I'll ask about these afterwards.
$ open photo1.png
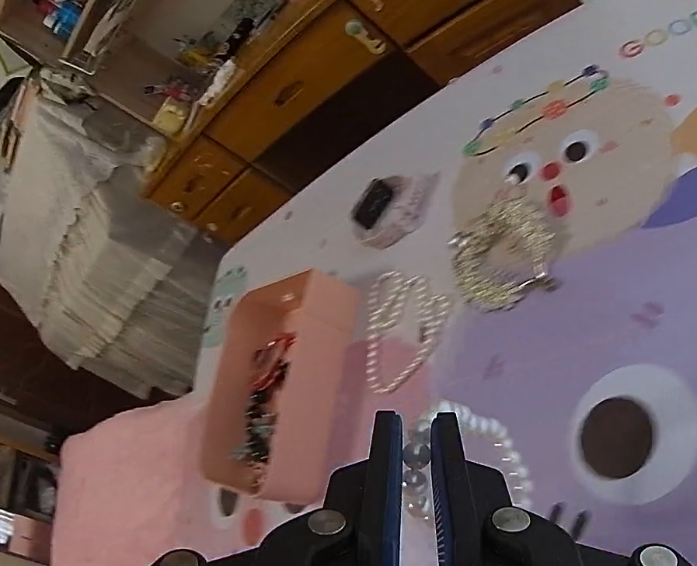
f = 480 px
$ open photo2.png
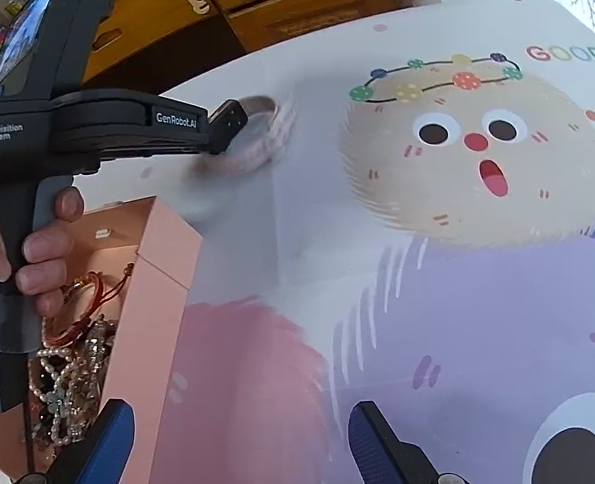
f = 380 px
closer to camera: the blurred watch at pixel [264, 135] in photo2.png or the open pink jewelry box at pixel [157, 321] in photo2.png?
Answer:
The open pink jewelry box
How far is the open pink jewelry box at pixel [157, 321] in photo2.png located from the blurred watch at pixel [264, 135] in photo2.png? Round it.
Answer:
6 in
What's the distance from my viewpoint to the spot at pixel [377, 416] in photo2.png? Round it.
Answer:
4 in
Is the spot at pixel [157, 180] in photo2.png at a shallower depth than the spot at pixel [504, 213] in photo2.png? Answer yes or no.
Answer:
No
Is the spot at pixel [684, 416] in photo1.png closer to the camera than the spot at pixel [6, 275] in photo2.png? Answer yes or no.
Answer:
No
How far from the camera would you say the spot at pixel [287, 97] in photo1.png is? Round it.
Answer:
39 in
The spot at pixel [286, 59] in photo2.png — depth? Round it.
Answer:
12 in
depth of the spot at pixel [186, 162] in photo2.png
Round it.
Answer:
11 in
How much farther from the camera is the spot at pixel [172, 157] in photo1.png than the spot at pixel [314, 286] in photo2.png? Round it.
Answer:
38 in
